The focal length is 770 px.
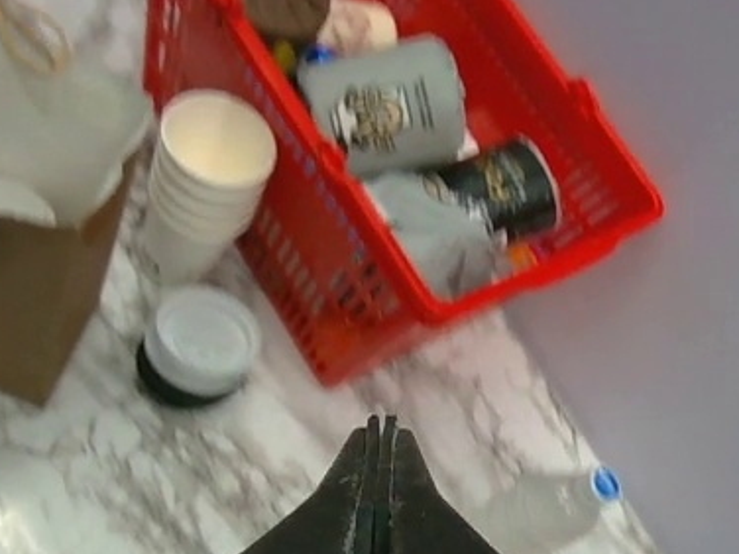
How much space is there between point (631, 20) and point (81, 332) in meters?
0.545

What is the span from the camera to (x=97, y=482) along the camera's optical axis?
619mm

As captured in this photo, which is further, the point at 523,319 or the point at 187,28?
the point at 523,319

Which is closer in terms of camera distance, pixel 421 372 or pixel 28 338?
pixel 28 338

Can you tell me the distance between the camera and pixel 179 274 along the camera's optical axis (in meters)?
0.708

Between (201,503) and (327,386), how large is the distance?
15.9cm

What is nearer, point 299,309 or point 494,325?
point 299,309

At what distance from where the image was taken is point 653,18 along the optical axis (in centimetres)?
67.9

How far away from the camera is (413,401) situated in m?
0.780

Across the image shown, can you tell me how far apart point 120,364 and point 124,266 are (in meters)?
0.100

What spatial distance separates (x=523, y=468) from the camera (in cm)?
79.4

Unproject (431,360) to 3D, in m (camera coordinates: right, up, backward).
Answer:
(0.066, -0.089, -0.817)

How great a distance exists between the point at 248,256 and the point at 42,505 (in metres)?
0.295

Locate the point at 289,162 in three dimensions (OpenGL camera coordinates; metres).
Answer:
(-0.062, 0.090, -0.630)

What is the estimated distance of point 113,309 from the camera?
702mm

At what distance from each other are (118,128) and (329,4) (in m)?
0.261

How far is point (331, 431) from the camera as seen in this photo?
0.725 meters

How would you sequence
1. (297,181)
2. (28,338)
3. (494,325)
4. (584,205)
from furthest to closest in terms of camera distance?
(494,325), (584,205), (297,181), (28,338)

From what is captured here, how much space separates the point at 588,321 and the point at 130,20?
0.597 meters

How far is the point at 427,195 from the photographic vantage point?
66.0 cm

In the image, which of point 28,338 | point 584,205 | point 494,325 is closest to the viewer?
point 28,338

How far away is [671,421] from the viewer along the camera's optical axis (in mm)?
769

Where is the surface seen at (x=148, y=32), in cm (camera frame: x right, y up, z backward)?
(-20.8, 23.0, -76.4)
